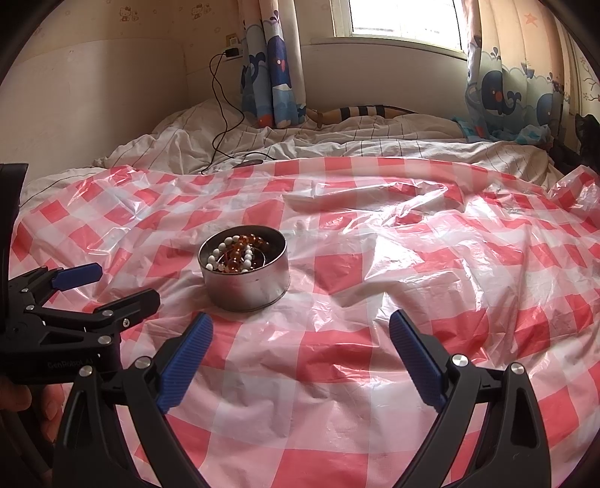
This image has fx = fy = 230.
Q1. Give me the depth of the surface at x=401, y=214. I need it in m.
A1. 0.339 m

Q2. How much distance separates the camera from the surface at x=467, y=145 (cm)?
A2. 49.4 cm

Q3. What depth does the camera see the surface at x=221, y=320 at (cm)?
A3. 20.1 cm

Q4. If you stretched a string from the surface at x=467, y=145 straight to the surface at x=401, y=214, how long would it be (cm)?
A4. 44.4 cm

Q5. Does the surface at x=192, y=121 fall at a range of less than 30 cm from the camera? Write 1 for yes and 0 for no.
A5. 0

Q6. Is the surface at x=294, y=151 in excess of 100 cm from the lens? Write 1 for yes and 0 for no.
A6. 0

